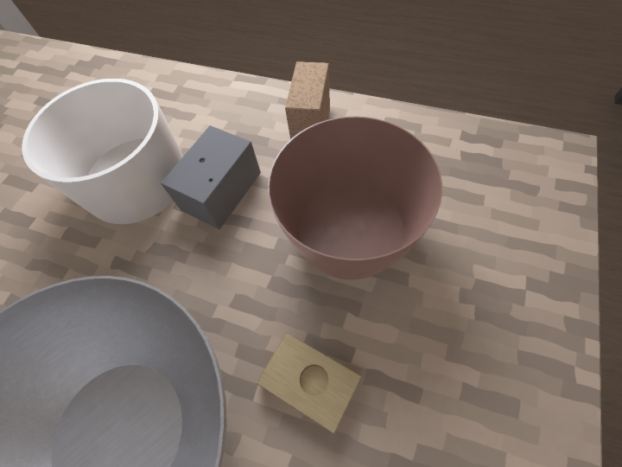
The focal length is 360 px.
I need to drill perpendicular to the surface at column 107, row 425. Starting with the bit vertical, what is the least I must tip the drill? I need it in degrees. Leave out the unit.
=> 0
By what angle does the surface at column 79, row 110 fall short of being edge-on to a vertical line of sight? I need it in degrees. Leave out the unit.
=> 3
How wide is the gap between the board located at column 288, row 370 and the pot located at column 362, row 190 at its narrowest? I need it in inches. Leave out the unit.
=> 2.6
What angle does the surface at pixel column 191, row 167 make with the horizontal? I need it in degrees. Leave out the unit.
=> 0
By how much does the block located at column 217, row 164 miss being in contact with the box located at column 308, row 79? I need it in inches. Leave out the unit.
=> 1.9
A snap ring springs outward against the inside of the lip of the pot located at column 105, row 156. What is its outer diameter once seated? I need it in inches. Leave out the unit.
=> 5.0
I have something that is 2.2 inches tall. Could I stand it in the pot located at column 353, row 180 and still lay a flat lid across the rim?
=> yes
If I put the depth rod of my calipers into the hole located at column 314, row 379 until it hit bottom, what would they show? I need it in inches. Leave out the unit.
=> 0.4
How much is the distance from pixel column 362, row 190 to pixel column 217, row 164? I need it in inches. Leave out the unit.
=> 6.3
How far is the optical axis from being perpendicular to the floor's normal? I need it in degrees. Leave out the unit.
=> 62
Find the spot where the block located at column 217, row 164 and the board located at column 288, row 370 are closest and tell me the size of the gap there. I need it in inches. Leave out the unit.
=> 5.6
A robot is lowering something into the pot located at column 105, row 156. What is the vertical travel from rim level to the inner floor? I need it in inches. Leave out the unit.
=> 3.3
